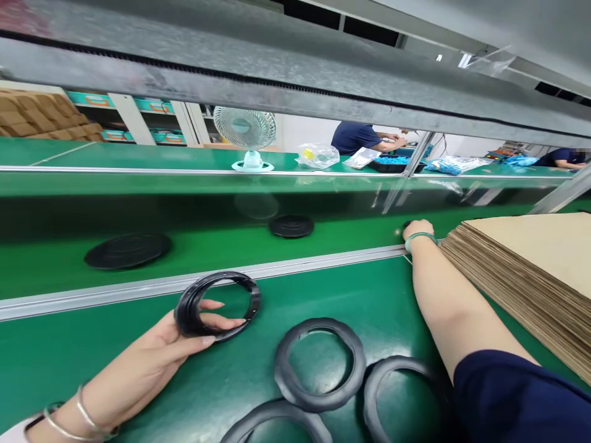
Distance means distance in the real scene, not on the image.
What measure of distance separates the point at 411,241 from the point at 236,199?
2.917 feet

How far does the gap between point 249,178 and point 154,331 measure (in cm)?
88.3

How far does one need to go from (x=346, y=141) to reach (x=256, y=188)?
78.4 centimetres

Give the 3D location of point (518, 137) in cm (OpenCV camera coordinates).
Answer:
(38.6, -19.5, 26.3)

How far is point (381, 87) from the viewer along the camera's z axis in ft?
0.866

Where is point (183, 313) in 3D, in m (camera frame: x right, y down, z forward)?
(-0.137, 0.155, 0.277)

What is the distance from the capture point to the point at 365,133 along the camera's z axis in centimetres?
123.2

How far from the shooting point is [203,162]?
2178 millimetres

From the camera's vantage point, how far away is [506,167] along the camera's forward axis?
175.6cm

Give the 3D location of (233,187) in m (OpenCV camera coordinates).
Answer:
(-0.297, -0.229, 1.054)

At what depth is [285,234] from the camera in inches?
19.83

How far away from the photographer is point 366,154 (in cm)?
105.7

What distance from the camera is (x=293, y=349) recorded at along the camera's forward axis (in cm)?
28.0

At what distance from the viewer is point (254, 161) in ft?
2.987

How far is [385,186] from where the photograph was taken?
1.767 m
